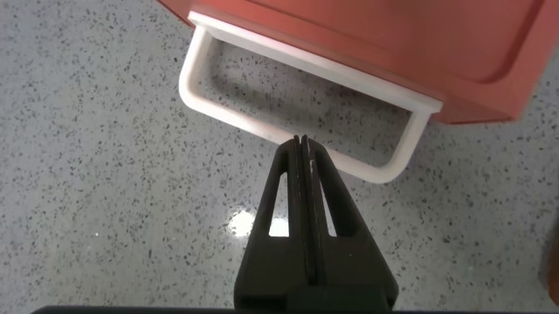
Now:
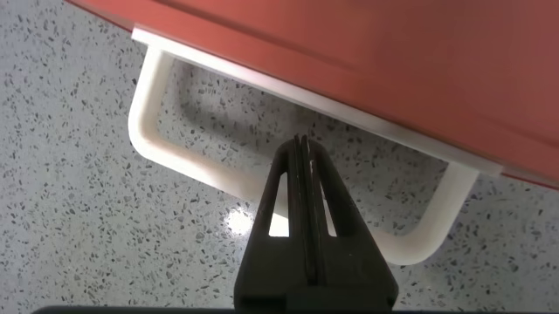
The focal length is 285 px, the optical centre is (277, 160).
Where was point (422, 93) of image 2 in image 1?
[381, 46]
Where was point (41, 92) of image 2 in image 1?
[101, 68]
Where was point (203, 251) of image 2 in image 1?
[225, 195]
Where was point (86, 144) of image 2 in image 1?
[134, 109]
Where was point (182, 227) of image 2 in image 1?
[209, 175]
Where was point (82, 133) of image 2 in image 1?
[131, 101]
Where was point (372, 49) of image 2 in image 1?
[350, 19]
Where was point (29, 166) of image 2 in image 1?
[87, 127]
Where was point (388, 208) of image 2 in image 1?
[372, 157]
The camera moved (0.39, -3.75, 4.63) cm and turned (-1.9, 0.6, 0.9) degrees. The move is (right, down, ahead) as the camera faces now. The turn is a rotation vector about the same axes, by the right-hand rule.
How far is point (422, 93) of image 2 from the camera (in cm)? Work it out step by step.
In image 1: (381, 46)
Lens distortion: small
With the camera's turn undone = (381, 46) rotated by (1.9, -0.6, -0.9) degrees = (377, 34)
Disparity in y = 34 - 93 = -59 px
Pixels from centre = 34 - 160 = -126 px
Depth = (focal length * move down - pixels from centre * move ahead) / disparity = (285 * (-3.75) - (-126) * 4.63) / (-59) = (-1068.75 - (-583.38)) / (-59) = -485.37 / (-59) = 8.2 cm
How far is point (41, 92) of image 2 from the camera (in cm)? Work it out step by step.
In image 1: (101, 68)
Lens distortion: small
With the camera's turn undone = (101, 68) rotated by (1.9, -0.6, -0.9) degrees = (93, 60)
Disparity in x = 93 - 41 = 52 px
Pixels from centre = 93 - 277 = -184 px
Depth = (focal length * move right - pixels from centre * move ahead) / disparity = (285 * 0.39 - (-184) * 4.63) / 52 = (111.15 - (-851.92)) / 52 = 963.07 / 52 = 18.5 cm
